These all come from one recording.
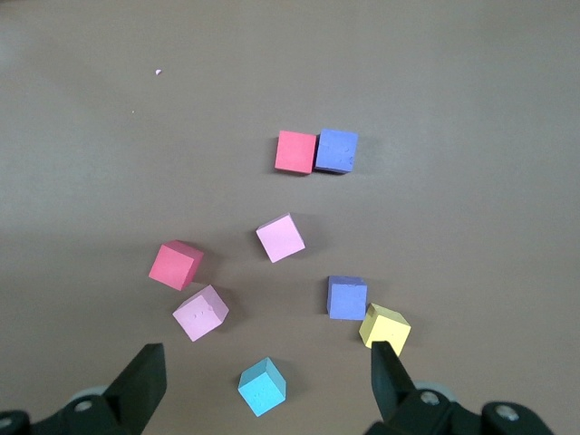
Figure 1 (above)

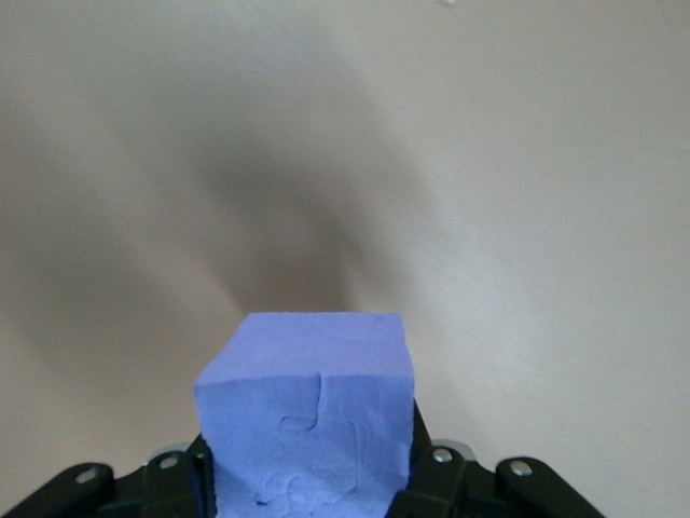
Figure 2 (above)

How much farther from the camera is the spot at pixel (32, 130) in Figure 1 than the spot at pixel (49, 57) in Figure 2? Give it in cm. 37.0
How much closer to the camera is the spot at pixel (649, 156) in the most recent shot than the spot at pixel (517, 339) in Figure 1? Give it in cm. 40.1
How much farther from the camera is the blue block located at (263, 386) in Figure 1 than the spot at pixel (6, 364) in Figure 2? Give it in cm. 30.8
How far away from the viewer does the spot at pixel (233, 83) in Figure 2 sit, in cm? 24.6
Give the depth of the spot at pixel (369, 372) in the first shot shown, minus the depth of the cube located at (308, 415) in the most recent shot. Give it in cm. 53.8
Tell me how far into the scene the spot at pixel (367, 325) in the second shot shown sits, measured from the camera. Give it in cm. 15.0
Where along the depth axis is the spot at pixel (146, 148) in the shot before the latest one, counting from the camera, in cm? 62.0
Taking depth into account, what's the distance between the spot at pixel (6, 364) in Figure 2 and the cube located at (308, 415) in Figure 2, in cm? 28.4
